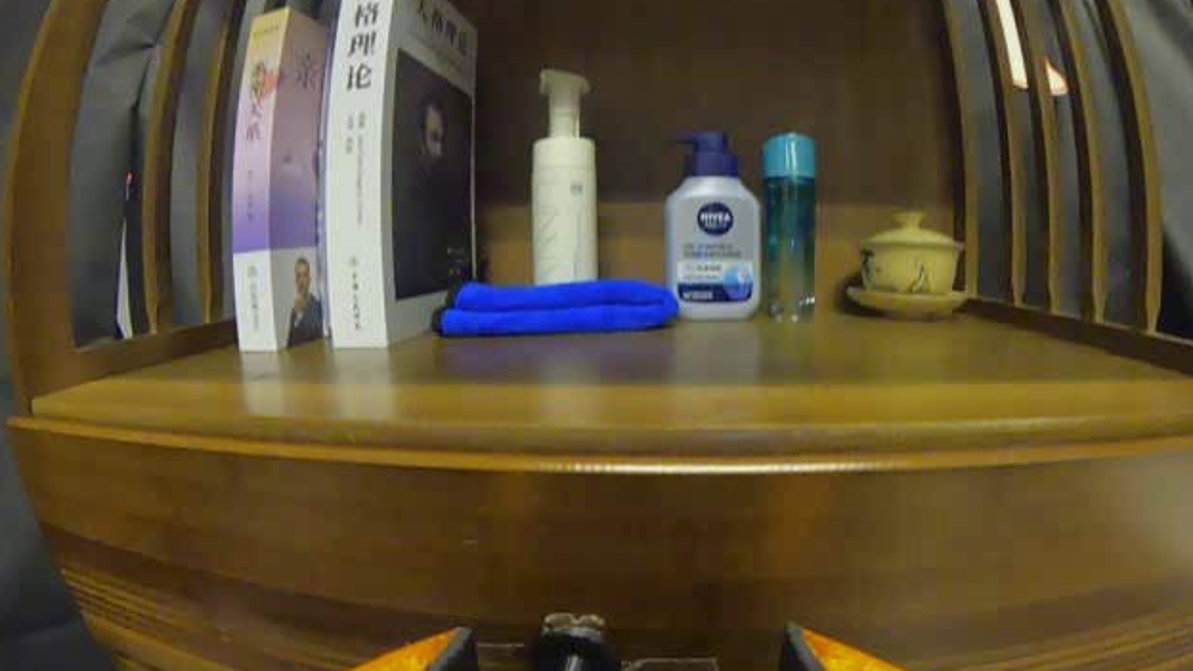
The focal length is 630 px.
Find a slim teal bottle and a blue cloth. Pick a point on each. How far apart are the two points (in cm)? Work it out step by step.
Slim teal bottle: at (788, 251), depth ≈ 39.7 cm
Blue cloth: at (608, 304), depth ≈ 34.4 cm
Offset across the image ≈ 12.6 cm
Depth offset = 39.7 − 34.4 = 5.3 cm
Total distance = √(offset across the image² + depth offset²) = √(12.6² + 5.3²) = 13.7 cm
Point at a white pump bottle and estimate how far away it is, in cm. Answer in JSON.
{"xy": [566, 151], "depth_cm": 37.9}
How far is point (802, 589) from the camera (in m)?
0.16
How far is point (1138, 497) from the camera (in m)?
0.15
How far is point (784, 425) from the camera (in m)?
0.17
